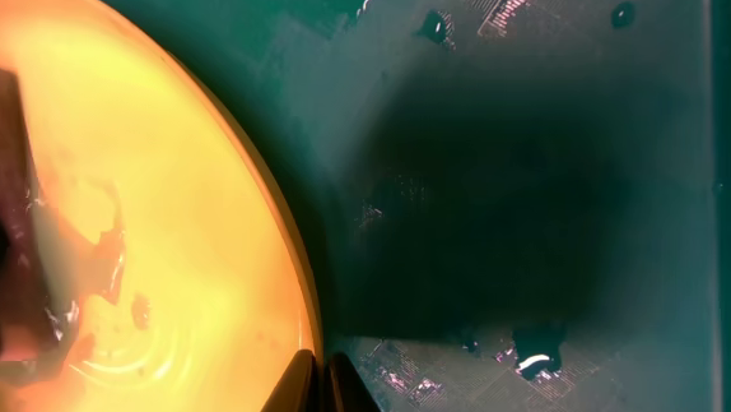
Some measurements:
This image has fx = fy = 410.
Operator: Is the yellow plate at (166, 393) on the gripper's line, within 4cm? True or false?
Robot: False.
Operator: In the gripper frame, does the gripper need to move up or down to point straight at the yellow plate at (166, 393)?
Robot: Down.
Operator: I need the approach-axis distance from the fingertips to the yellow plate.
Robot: 3.2cm.
